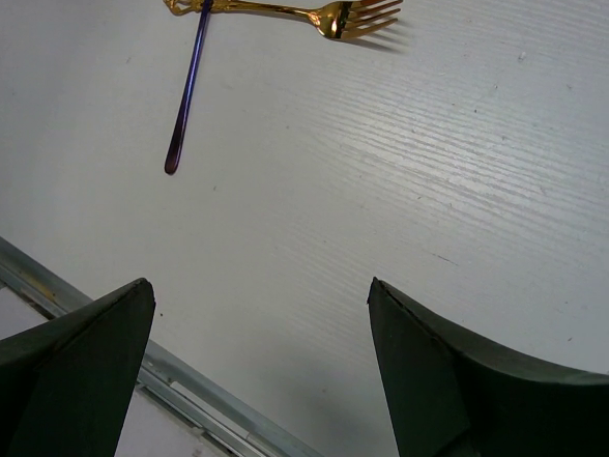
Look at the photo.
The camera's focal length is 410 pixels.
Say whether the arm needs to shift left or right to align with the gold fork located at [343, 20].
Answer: right
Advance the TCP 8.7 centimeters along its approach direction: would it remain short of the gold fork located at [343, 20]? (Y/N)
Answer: Y
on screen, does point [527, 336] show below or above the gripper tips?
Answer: below
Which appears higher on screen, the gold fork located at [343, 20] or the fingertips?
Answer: the gold fork located at [343, 20]
